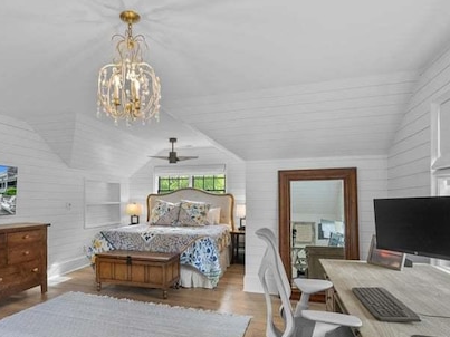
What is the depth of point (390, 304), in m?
1.341
